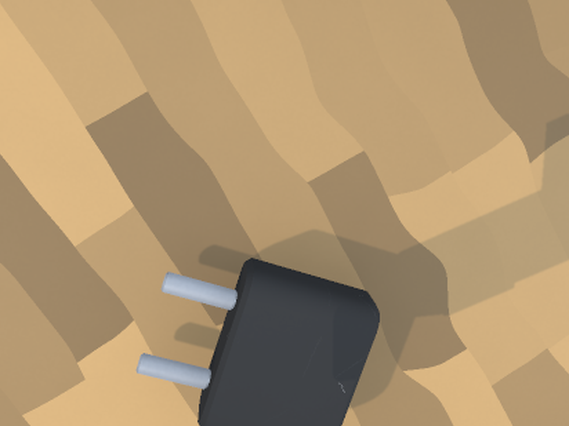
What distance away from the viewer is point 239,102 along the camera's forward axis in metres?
0.132

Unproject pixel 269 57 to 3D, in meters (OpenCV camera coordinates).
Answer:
(-0.003, -0.033, 0.131)

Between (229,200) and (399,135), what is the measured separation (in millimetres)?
41

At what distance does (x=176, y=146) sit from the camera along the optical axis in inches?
5.23

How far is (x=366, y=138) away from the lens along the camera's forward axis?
5.36 inches

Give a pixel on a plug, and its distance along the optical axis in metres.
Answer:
(276, 356), 0.126 metres

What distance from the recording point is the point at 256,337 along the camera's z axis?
124 mm

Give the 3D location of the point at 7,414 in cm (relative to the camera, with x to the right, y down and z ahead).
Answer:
(-6.2, 4.6, 14.2)

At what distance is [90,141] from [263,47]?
41 mm

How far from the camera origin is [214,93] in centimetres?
13.1

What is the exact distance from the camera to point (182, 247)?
13.7 centimetres

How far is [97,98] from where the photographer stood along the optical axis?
0.130 m

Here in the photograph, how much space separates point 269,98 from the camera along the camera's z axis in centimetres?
13.3

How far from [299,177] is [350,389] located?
0.047 metres
